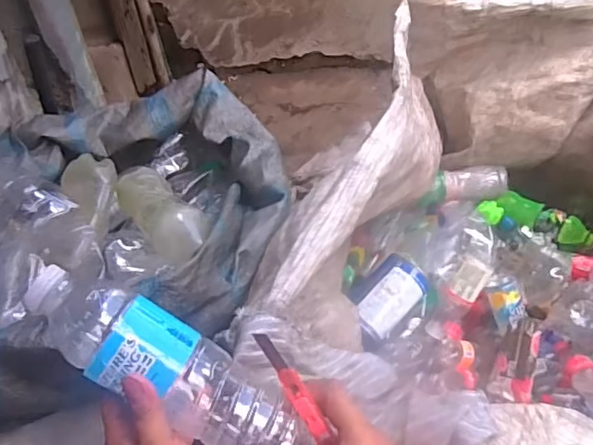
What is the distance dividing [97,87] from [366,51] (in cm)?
136.1

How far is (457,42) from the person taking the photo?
4.230 ft

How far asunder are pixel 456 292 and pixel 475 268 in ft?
0.20

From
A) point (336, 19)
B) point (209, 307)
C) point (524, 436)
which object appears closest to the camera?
point (524, 436)

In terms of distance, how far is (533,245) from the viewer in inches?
48.77

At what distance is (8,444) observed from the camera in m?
0.72

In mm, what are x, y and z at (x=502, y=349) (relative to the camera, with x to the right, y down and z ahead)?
(389, 239, 1110)

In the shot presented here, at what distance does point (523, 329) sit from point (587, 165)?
440mm

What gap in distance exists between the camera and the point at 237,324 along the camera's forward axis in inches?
25.68

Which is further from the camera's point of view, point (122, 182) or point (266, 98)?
point (266, 98)

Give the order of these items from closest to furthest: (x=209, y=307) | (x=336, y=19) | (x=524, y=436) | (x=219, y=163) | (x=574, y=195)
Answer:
(x=524, y=436), (x=209, y=307), (x=219, y=163), (x=574, y=195), (x=336, y=19)

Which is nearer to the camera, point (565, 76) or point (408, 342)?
point (408, 342)

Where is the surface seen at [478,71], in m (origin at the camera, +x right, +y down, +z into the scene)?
(0.418, -0.346, 1.323)

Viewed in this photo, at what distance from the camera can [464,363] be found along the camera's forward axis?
1.13 metres

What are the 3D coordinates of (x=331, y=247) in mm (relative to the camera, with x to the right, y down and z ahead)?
(43, 31, 715)

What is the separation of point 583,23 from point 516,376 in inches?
28.74

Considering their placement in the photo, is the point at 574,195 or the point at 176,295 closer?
the point at 176,295

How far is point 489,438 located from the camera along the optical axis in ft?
1.77

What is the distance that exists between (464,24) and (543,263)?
1.771 feet

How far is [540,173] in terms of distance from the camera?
1.36m

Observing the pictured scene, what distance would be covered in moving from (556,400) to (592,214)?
0.51 m

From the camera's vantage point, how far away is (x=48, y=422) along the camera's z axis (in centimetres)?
73.0

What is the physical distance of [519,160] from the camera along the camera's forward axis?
1338 millimetres
